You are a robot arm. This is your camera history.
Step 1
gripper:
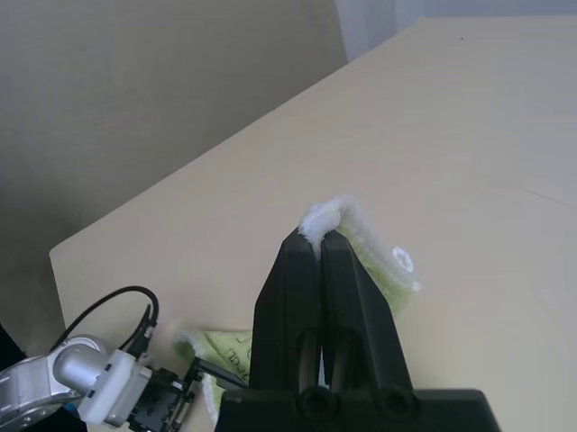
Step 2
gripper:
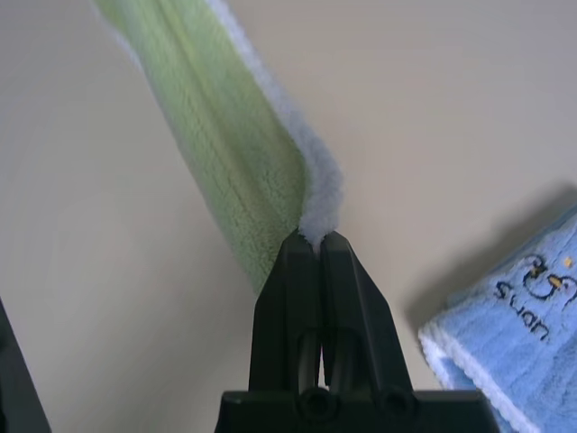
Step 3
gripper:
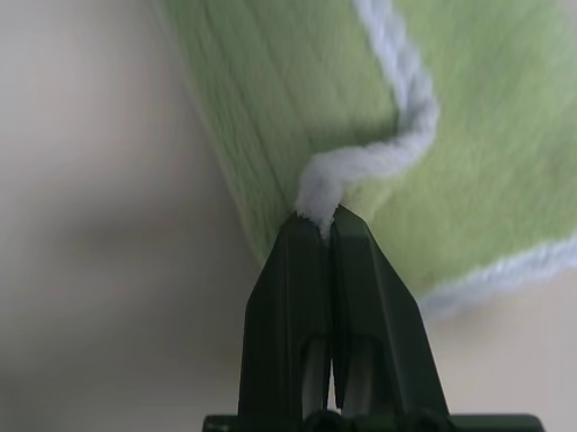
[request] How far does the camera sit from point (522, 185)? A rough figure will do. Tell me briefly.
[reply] Looks like 13 cm.
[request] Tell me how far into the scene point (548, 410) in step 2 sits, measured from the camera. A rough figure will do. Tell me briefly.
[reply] It's roughly 17 cm from the lens.
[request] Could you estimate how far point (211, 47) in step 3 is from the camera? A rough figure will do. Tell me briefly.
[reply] It's roughly 13 cm from the lens.
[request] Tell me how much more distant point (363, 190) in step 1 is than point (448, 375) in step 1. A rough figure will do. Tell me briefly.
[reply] It's 19 cm deeper.
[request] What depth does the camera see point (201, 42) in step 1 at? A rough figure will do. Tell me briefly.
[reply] It's roughly 82 cm from the lens.
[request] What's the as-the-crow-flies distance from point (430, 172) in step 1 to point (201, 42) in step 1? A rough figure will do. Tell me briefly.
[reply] Close to 63 cm.
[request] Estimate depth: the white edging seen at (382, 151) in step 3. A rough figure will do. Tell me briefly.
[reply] The depth is 12 cm.
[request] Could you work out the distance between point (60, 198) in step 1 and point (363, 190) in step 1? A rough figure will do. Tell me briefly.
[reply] About 74 cm, straight-line.
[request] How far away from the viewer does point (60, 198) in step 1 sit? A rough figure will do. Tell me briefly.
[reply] I'd say 85 cm.
